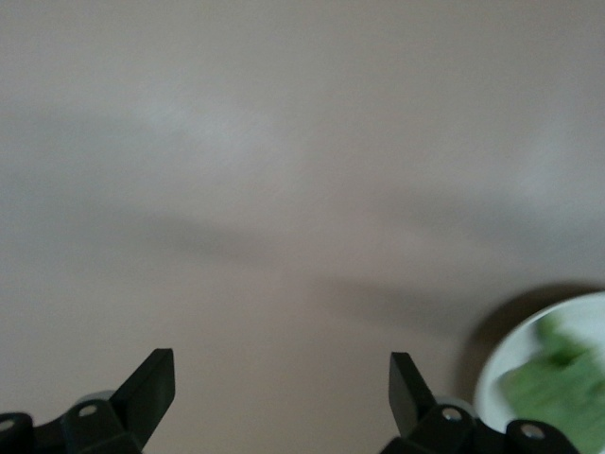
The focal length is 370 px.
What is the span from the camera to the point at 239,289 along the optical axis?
347mm

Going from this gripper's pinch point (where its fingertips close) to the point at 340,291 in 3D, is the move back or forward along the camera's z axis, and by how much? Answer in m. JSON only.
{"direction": "forward", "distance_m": 0.173}

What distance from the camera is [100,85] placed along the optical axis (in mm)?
329

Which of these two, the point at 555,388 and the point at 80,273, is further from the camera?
the point at 80,273

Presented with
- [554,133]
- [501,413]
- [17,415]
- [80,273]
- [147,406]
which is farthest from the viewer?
[80,273]

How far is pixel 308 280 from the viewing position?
339 millimetres

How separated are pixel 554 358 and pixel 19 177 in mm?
518

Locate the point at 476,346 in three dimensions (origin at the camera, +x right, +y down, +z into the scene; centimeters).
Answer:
(15.7, 10.6, 33.3)

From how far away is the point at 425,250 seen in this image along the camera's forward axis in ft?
1.063

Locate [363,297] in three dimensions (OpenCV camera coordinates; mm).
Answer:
(53, 61, 336)

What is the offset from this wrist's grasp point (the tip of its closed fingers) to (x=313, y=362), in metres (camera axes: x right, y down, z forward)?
(0.018, 0.064, 0.187)

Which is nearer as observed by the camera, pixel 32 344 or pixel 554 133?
pixel 554 133

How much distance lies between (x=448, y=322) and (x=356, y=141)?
18.2cm

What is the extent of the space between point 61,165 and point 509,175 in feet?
1.332

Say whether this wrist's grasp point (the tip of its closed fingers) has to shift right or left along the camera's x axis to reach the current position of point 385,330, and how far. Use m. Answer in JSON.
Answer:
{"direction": "right", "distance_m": 0.084}

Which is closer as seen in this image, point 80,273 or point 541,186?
point 541,186

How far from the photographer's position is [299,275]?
0.339 m

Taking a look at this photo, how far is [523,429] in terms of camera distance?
3.76 inches

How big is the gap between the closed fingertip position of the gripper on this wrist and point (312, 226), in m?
0.179

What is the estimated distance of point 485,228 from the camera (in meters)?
0.316

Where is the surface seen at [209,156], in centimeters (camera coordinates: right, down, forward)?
(-8.7, -6.7, 33.0)

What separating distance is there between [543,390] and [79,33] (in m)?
0.512

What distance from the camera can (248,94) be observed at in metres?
0.318

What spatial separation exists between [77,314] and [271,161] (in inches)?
9.94

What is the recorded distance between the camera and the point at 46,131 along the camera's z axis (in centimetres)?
34.1

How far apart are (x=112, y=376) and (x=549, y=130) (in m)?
0.470

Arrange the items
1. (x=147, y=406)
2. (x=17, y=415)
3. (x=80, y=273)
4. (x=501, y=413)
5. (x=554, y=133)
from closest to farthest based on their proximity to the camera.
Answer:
(x=17, y=415) < (x=147, y=406) < (x=554, y=133) < (x=501, y=413) < (x=80, y=273)
